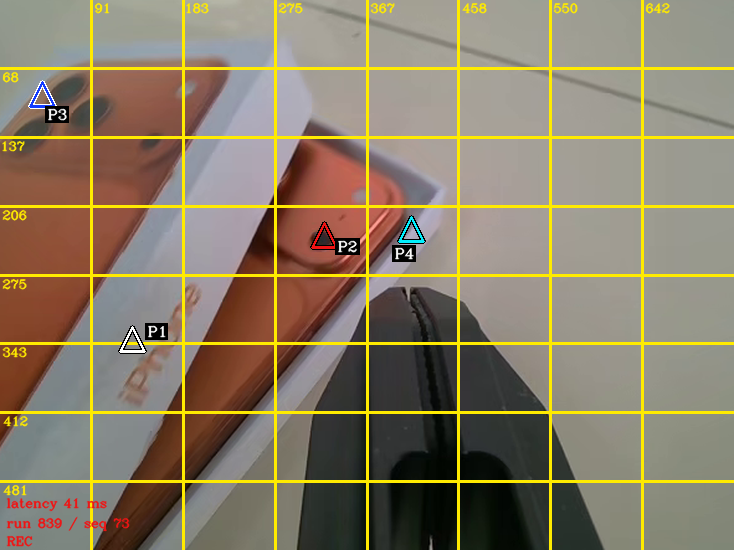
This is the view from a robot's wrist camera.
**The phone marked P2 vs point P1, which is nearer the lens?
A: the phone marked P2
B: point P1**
B

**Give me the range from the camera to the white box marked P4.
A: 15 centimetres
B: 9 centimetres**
A

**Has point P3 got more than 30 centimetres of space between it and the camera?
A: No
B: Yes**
A

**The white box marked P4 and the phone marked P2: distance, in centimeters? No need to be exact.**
3 centimetres

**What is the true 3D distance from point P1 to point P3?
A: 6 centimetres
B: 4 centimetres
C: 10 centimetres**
C

